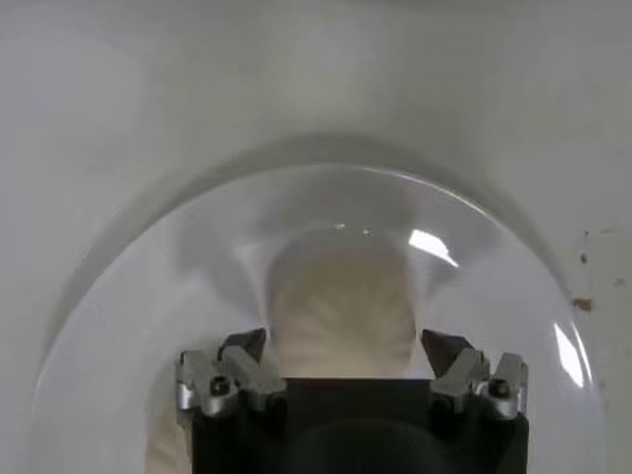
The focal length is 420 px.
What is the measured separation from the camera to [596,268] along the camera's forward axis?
27.1 centimetres

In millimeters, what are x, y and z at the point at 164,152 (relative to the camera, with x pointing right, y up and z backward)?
(-85, 47, -236)

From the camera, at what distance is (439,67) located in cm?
25.6

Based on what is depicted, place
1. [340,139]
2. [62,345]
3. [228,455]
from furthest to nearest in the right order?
[340,139]
[62,345]
[228,455]

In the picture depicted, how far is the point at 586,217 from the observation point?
10.61 inches

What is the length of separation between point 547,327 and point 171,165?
239 millimetres

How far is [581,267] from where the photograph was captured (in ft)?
0.883

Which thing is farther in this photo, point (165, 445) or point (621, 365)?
point (621, 365)

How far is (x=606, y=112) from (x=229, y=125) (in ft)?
0.797

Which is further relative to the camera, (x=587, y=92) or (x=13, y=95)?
(x=587, y=92)

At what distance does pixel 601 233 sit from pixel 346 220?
176mm

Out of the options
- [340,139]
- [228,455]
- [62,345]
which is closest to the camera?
[228,455]

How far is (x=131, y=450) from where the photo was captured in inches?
8.93

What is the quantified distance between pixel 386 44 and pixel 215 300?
18.0 cm

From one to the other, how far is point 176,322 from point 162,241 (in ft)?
0.148

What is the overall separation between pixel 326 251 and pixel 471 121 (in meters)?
0.123

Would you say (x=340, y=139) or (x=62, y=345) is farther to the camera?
(x=340, y=139)

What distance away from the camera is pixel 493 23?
0.856ft

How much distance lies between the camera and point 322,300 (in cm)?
23.9

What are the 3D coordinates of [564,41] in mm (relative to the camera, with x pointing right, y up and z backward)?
(161, 126, -267)

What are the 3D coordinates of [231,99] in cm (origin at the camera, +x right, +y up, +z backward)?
(-4.8, 7.8, -24.1)

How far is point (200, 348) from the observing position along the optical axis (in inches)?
9.15

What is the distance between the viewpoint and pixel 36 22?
22.9 centimetres
